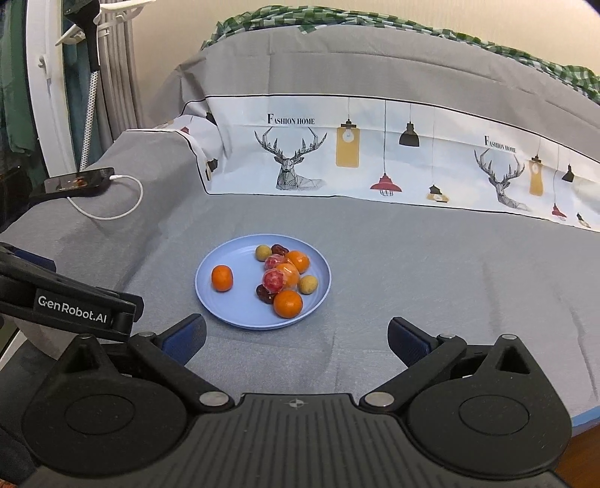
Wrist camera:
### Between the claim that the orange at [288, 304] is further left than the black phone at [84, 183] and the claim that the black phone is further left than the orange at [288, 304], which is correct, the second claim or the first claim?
the second claim

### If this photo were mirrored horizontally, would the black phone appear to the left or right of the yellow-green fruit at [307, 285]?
right

